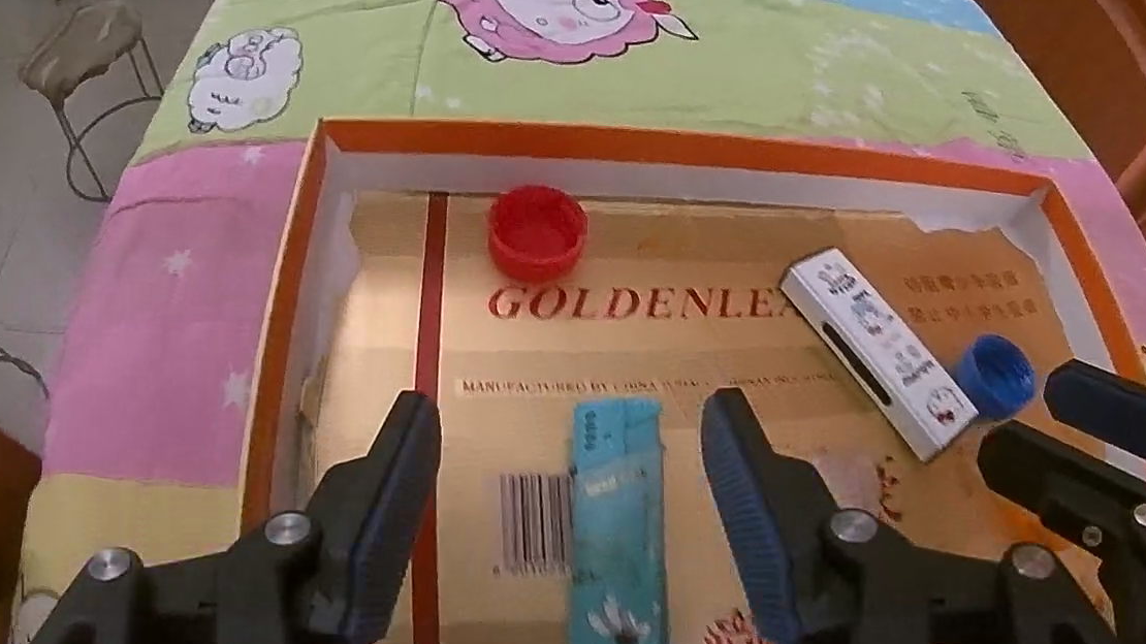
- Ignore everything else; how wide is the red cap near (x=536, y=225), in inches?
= 1.2
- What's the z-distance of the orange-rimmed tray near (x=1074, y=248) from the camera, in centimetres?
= 21.4
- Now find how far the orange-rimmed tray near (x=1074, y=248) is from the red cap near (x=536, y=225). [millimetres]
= 230
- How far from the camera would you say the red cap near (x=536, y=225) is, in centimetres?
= 20.1
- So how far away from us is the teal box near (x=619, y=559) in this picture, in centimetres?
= 13.3
